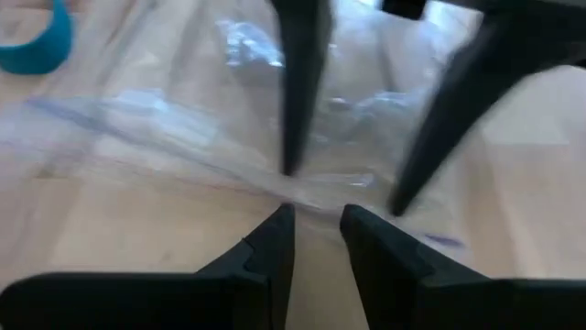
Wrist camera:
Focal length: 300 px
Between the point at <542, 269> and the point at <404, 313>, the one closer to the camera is the point at <404, 313>.
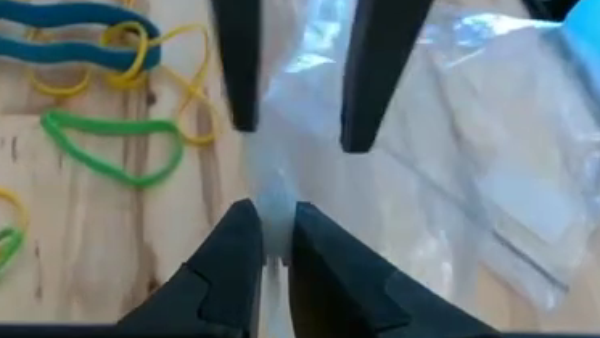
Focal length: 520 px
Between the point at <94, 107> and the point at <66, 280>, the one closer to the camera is the point at <66, 280>.
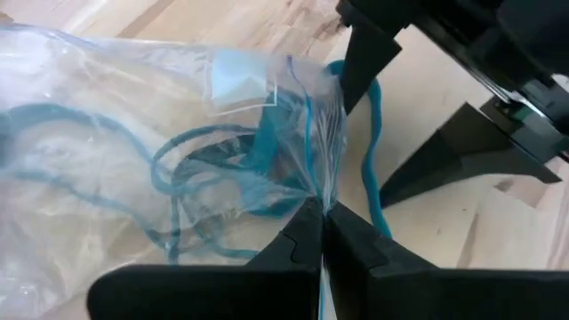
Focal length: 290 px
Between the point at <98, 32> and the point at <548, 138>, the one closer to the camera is the point at <548, 138>.
